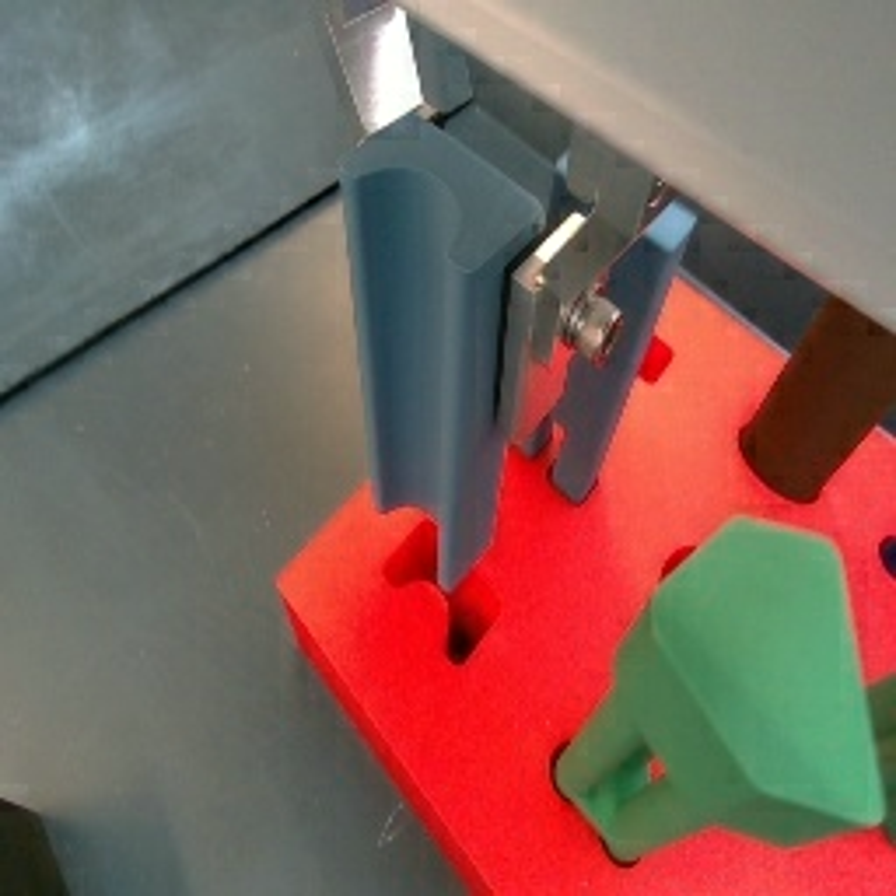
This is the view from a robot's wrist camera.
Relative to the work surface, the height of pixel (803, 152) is 21.0 cm.
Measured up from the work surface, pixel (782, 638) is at 15.1 cm.
